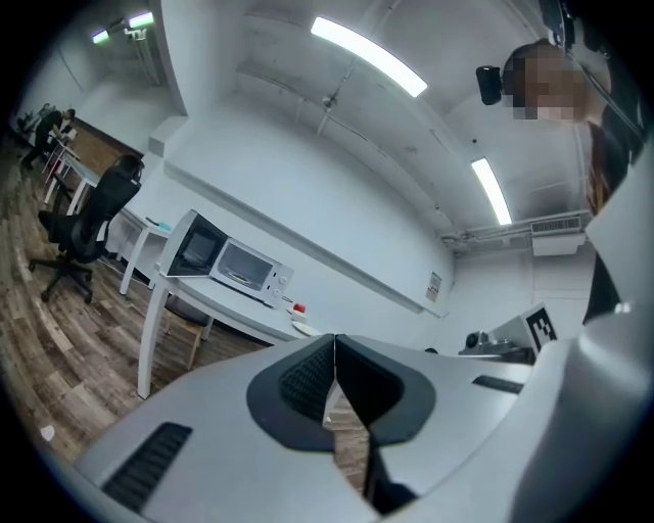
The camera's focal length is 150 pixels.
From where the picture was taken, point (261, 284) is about 33.3 inches away.
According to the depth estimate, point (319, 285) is 79.3 inches from the camera.
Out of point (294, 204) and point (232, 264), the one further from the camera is point (294, 204).
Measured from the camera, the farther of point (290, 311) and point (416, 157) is point (416, 157).
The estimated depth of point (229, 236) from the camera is 29.3 inches.
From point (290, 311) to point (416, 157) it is 103.7 inches.
